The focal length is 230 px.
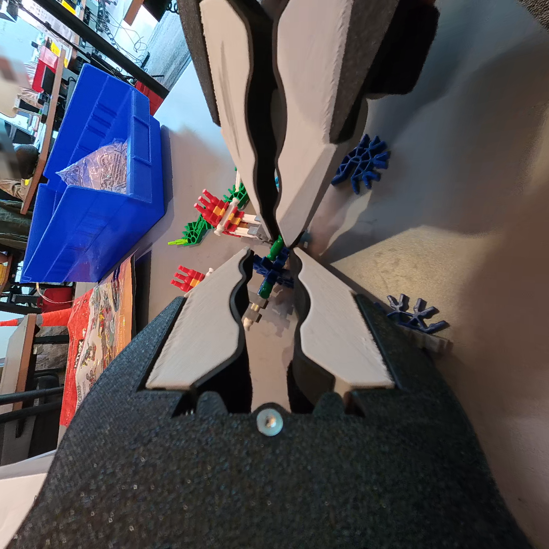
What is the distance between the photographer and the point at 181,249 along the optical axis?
0.910 feet

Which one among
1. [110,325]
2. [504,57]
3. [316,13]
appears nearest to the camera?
[316,13]

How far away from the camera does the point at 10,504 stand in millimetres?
129

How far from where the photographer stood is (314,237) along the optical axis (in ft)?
0.55

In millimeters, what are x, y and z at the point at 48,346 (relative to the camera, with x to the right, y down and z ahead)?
(-3604, 1142, 3672)

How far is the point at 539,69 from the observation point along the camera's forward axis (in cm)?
10.6

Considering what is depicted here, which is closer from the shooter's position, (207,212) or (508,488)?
(508,488)

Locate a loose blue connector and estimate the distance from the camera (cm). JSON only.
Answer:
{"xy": [360, 163], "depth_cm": 14.6}

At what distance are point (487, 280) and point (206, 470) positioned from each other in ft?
0.43

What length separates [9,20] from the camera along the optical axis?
72.07 inches

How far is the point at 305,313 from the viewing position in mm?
103

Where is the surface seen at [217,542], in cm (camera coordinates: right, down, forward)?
(-0.9, 4.3, 3.7)

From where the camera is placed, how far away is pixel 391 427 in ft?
0.18

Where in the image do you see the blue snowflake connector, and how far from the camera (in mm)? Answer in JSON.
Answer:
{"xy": [273, 267], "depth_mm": 147}

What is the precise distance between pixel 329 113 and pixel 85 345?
524 millimetres

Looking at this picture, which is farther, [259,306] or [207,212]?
[207,212]

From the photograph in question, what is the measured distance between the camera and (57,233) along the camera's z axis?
0.29 metres

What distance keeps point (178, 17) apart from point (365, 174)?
377.5cm

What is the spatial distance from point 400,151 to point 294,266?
9.6 cm

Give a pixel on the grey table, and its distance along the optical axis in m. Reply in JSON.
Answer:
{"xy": [445, 267], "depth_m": 0.116}
